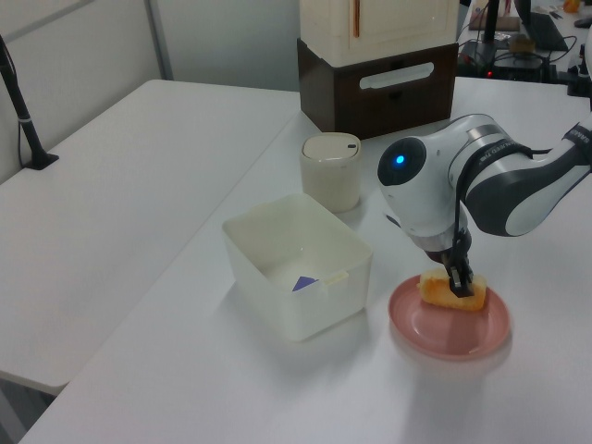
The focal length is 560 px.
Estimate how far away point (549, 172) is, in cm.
65.3
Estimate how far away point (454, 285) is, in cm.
88.4
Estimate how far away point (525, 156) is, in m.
0.694
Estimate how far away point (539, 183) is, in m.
0.654
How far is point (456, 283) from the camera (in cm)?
88.3
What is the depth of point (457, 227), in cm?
79.4
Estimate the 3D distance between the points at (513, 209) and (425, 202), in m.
0.111
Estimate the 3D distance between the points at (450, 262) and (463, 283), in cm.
4.8
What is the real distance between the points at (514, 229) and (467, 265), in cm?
24.1
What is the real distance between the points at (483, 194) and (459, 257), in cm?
20.0
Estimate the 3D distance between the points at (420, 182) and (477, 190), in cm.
6.9
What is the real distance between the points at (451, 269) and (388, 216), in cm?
13.1
